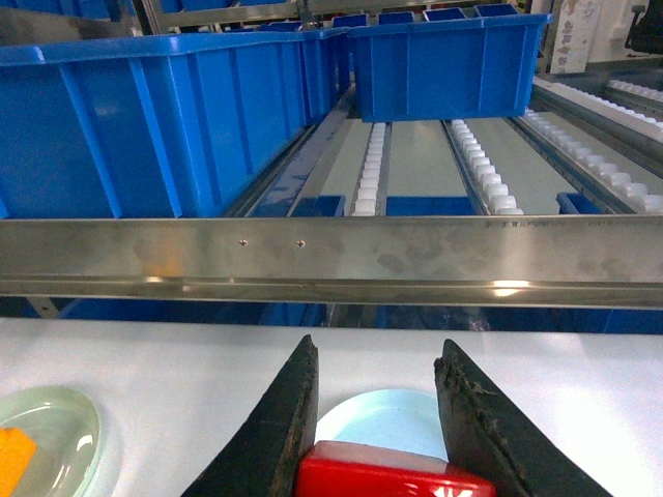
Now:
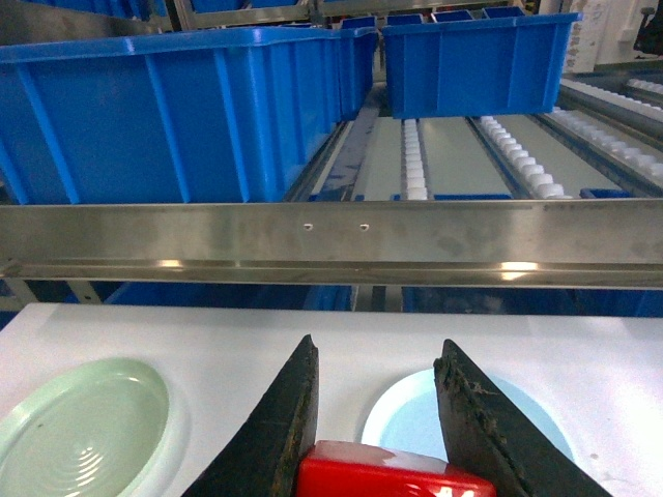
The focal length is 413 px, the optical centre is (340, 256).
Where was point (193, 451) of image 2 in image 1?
[121, 479]
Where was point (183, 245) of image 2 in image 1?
[119, 261]
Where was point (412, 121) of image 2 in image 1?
[382, 125]
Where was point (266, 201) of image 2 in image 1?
[199, 216]
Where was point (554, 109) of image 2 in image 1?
[527, 112]
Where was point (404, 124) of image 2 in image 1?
[373, 128]
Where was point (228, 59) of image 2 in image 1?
[147, 69]
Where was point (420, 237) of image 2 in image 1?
[359, 254]
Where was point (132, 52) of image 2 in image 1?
[42, 61]
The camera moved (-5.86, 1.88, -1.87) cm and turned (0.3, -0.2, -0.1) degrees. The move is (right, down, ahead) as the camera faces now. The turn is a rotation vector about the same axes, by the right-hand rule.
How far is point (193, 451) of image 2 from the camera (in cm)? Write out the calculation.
In image 1: (121, 479)
Lens distortion: small
With the camera's turn undone = (121, 479) rotated by (-0.3, 0.2, 0.1) degrees = (122, 481)
Shift in x = 122 - 193 = -71 px
Pixels from centre = 122 - 340 = -218 px
Depth = (focal length · move right - pixels from centre · move ahead) / shift = (413 · (-5.86) - (-218) · (-1.87)) / (-71) = (-2420.18 - 407.66) / (-71) = -2827.84 / (-71) = 39.8 cm
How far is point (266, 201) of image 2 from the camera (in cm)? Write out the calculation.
In image 1: (199, 216)
Lens distortion: small
With the camera's turn undone = (199, 216) rotated by (-0.3, 0.2, 0.1) degrees = (201, 218)
Shift in x = 201 - 266 = -65 px
Pixels from centre = 201 - 340 = -139 px
Depth = (focal length · move right - pixels from centre · move ahead) / shift = (413 · (-5.86) - (-139) · (-1.87)) / (-65) = (-2420.18 - 259.93) / (-65) = -2680.11 / (-65) = 41.2 cm
